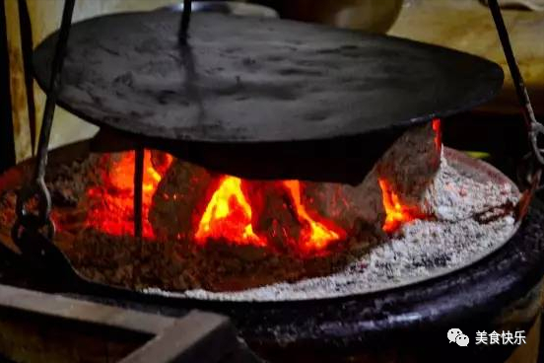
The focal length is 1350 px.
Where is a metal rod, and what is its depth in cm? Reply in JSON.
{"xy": [138, 191], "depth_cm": 138.2}
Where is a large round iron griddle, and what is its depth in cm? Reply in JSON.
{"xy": [259, 78], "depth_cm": 143.4}
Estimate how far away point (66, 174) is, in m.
1.548
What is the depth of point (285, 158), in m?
1.298
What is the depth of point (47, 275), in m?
1.296
